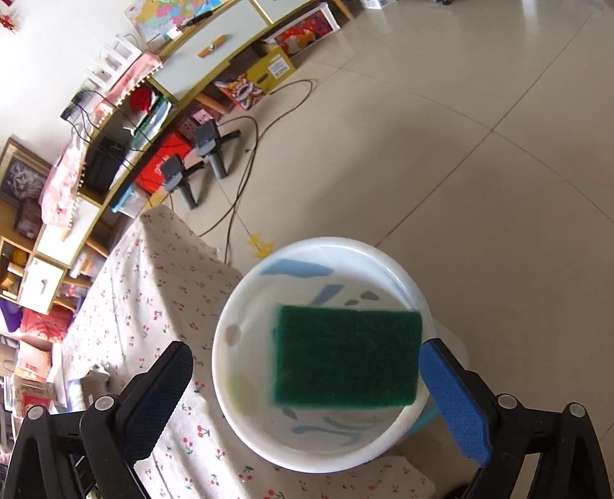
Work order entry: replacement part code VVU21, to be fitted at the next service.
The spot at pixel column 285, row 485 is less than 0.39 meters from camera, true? yes
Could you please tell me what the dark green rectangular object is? It looks like a scouring pad or sponge.
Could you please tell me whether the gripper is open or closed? The gripper is open.
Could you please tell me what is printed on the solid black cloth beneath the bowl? The cloth is actually white rather than solid black, and it has a small floral print.
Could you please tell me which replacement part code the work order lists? VVU21
